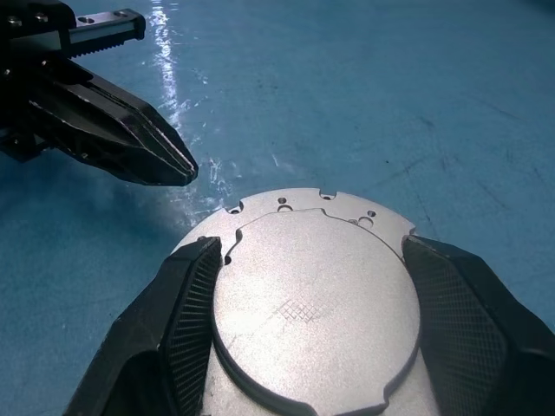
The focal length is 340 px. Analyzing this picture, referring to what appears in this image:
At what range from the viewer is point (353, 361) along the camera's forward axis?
81 mm

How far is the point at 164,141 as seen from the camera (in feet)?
0.43

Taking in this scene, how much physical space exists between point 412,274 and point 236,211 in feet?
0.20

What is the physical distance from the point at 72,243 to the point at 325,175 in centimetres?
12.7

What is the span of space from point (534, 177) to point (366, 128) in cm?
9.9

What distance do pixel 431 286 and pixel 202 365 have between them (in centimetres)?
6.1

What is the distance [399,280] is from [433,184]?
110 millimetres

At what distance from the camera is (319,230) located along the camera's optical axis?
107mm

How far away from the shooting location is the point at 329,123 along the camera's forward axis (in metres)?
0.22

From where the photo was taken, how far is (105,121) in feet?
0.41

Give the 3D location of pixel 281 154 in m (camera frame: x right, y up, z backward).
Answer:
(0.005, 0.030, -0.197)

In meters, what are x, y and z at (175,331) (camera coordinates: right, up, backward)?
(-0.019, -0.024, -0.066)

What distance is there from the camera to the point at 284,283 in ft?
0.31

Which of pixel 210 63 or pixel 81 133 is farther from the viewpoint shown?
pixel 210 63

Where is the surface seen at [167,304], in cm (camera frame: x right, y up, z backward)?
(-2.1, -2.0, -7.0)

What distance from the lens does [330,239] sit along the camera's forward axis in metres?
0.10

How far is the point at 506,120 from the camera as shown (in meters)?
0.23

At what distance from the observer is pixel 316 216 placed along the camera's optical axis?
0.365ft

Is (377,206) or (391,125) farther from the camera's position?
(391,125)

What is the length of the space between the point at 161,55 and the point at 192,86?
0.170 feet

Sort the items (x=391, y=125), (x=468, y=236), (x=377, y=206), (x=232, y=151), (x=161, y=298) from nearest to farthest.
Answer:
(x=161, y=298)
(x=377, y=206)
(x=468, y=236)
(x=232, y=151)
(x=391, y=125)

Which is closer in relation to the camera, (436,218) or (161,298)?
(161,298)

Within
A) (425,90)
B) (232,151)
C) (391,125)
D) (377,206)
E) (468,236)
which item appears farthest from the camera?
(425,90)
